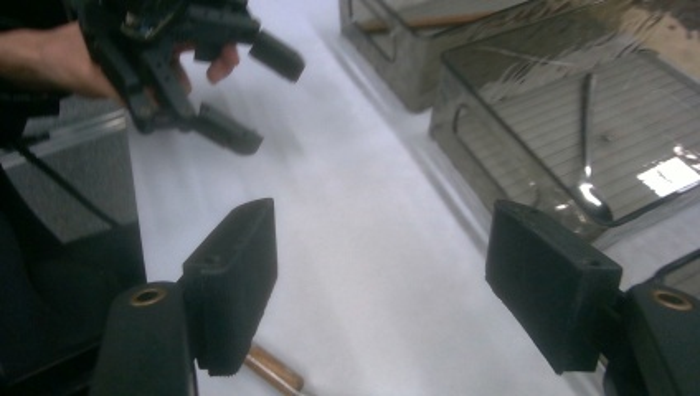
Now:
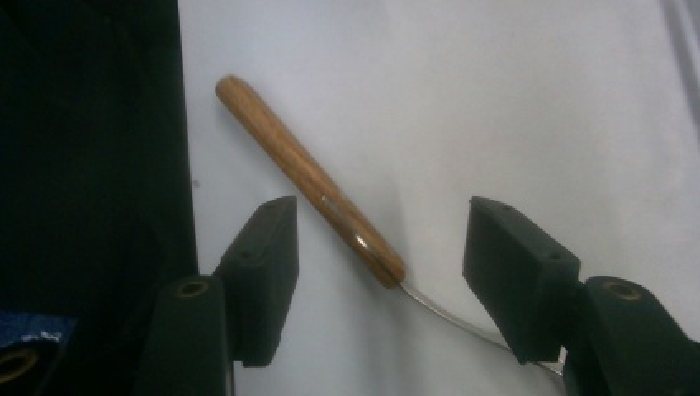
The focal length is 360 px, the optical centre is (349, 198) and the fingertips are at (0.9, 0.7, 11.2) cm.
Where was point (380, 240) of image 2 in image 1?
[284, 369]
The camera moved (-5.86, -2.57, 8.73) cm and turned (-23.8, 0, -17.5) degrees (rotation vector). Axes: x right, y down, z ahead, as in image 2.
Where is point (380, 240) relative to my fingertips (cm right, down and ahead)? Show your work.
In image 1: (284, 369)
Lens distortion: small
Without the rotation = (284, 369) rotated by (23.8, 0, 17.5) degrees = (267, 186)
Disparity in x = 267 - 380 = -113 px
Pixels from centre = 267 - 349 = -82 px
Depth = (focal length * move right - pixels from centre * move ahead) / disparity = (360 * (-5.86) - (-82) * 8.73) / (-113) = (-2109.6 - (-715.86)) / (-113) = -1393.74 / (-113) = 12.3 cm
Right of the camera = (x - centre x) * depth / focal length = (380 - 349) * 12.3 / 360 = 1.1 cm
Down from the camera = (y - centre y) * depth / focal length = (240 - 198) * 12.3 / 360 = 1.4 cm
From the fingertips = (right, down, depth) - fingertips = (1.1, 1.4, 12.3) - (0.9, 0.7, 11.2) = (0.2, 0.7, 1.1) cm
Between the fingers? maybe
